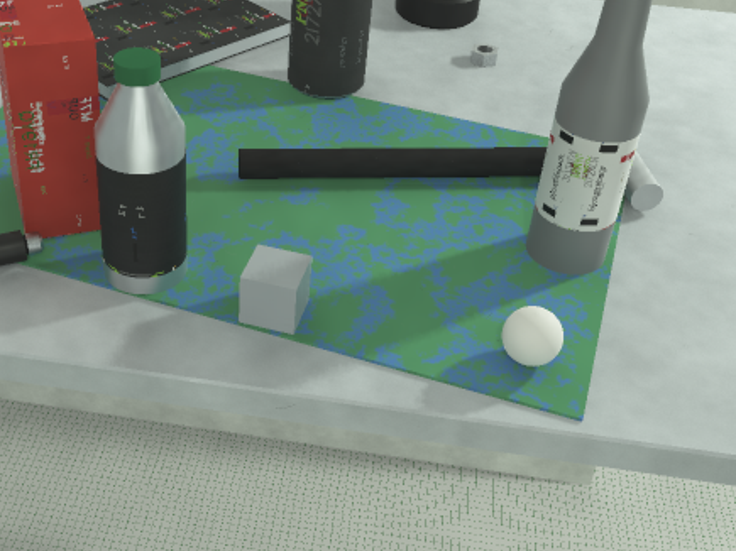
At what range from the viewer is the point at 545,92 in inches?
41.03

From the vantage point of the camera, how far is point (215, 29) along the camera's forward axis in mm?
1050

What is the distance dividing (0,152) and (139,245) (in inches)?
9.16

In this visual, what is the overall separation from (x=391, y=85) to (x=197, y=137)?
21.6cm

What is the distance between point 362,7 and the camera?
37.03 inches

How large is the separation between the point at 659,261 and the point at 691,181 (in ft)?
0.431

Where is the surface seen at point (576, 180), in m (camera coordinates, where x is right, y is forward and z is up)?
(0.146, 0.758, 0.068)

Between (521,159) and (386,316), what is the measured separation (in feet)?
0.731

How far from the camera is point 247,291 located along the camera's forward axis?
0.709m

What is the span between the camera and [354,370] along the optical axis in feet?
2.311

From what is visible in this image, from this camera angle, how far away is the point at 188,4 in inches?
43.04

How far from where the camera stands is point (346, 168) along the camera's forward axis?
0.866m

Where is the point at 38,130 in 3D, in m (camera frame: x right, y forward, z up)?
(-0.232, 0.723, 0.102)

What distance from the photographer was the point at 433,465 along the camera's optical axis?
1.866 m
